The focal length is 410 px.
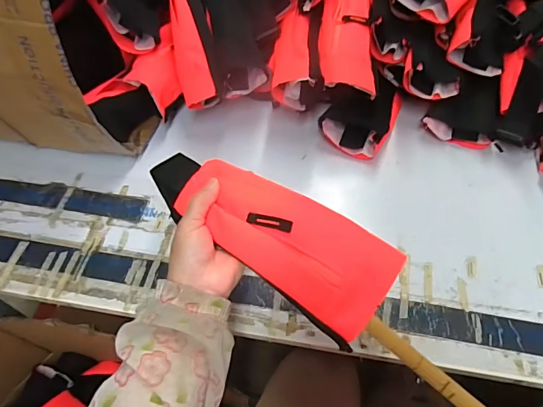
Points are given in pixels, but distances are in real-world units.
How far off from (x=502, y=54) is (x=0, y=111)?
725mm

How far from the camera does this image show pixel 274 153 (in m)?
0.651

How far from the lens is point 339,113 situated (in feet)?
2.099

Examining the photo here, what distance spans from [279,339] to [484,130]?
0.434 metres

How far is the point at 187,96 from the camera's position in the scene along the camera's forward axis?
0.616m

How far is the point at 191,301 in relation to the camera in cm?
36.4

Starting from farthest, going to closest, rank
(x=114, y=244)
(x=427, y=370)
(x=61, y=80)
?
(x=114, y=244) > (x=61, y=80) > (x=427, y=370)

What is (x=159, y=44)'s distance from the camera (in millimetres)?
614

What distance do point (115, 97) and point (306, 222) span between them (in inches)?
14.65

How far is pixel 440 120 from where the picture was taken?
61.9 cm

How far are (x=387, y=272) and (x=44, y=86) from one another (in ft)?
1.463

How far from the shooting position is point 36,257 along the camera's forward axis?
1.827 ft

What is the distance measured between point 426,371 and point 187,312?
222 mm

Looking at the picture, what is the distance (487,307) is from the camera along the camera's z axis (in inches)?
19.56

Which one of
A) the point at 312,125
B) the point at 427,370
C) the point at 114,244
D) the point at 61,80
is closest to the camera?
the point at 427,370

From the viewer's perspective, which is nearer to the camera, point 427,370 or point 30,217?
point 427,370

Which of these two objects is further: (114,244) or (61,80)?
(114,244)

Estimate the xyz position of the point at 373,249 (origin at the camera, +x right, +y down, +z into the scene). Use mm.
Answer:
(100, 44, 398)

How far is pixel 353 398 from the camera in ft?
1.834

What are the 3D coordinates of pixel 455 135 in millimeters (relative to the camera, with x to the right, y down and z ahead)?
(283, -105, 627)

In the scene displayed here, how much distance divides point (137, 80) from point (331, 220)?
1.271ft

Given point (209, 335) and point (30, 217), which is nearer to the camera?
point (209, 335)

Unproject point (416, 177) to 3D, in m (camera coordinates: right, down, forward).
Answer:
(0.215, -0.039, 0.606)
